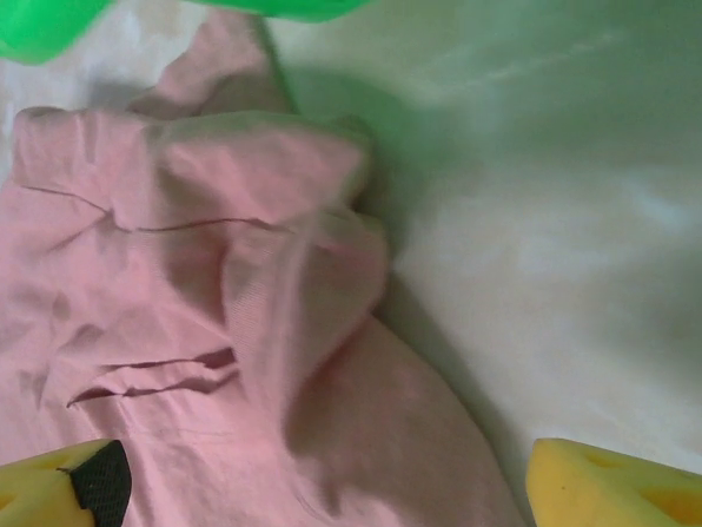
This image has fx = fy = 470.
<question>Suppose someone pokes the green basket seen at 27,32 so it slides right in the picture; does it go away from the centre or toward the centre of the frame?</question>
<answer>toward the centre</answer>
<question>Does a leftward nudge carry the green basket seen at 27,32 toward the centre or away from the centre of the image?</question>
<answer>away from the centre</answer>
